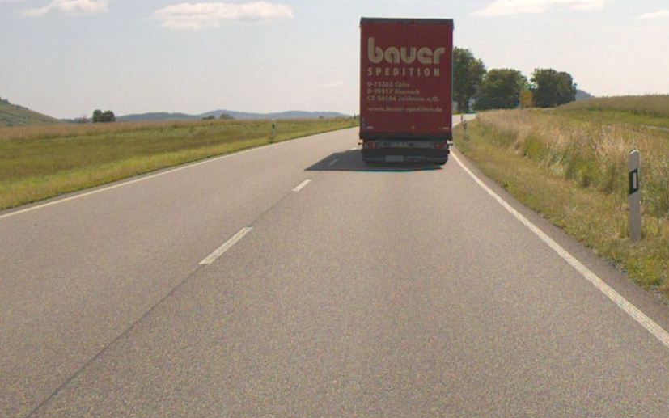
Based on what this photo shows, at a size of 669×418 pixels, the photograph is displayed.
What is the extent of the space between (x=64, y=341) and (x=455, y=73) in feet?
86.6

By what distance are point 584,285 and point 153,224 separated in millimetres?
7729

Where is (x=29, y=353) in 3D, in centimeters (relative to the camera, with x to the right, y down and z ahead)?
(-191, 86, 839)

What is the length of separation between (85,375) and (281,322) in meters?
2.29

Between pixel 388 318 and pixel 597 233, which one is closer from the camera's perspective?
pixel 388 318

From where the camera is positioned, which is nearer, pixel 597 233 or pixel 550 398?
pixel 550 398

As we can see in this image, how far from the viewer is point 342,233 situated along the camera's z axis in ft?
54.5

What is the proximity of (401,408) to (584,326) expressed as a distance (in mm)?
3105

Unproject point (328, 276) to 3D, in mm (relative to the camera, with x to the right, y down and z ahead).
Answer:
(-53, 595, 12365)

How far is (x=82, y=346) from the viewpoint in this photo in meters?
8.63

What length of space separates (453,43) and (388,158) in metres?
3.42

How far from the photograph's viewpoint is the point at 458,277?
39.2 feet

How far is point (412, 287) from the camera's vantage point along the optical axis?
11472 millimetres

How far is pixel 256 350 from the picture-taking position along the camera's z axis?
27.5ft

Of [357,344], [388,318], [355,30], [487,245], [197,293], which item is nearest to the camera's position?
[357,344]

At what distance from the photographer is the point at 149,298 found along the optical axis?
10.8m

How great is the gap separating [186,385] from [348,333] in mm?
1968

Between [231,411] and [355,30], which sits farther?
[355,30]

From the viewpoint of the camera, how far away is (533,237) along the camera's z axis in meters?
16.1

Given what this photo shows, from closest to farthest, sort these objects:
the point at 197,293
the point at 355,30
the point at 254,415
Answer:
the point at 254,415 → the point at 197,293 → the point at 355,30

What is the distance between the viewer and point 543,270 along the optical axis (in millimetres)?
12895

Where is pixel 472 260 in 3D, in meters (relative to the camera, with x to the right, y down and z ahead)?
(1.43, 0.51, 13.58)

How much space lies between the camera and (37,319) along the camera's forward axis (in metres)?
9.80
